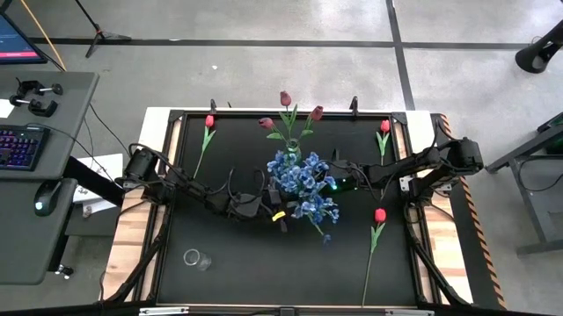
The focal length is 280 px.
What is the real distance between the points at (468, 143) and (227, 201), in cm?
65.1
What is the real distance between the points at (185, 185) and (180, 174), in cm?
3.3
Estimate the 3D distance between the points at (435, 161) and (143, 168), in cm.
71.1
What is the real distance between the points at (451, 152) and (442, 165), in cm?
6.7
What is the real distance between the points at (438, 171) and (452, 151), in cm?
9.4
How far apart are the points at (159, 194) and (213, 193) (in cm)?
23.0
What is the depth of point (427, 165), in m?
0.698
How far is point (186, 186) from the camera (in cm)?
71.6
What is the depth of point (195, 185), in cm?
74.0
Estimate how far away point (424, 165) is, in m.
0.707
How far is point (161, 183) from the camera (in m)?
0.696
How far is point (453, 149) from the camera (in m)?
0.716
